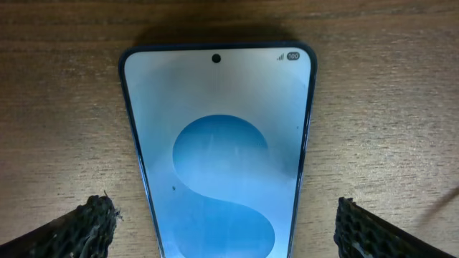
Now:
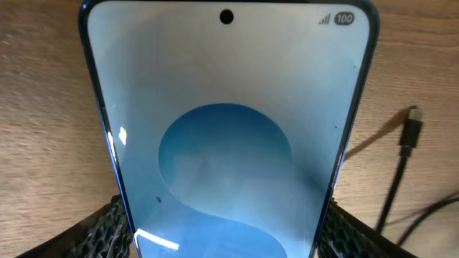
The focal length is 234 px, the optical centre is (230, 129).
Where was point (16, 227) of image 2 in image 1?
[126, 245]
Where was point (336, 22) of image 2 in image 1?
moved
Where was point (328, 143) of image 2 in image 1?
moved
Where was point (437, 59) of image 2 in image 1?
out of view
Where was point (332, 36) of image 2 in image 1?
moved
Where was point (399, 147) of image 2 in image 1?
out of view
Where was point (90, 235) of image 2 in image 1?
on the gripper
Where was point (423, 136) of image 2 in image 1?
out of view
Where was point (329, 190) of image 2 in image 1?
on the gripper
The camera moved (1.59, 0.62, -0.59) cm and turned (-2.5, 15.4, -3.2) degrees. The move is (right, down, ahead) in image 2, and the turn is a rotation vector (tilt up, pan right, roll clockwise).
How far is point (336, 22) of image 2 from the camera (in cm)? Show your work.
Match in image 1: it moved, so can't triangulate
Depth ~ 5.7 cm
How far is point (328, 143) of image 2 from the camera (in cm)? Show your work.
Match in image 1: it moved, so can't triangulate
Depth ~ 7.1 cm
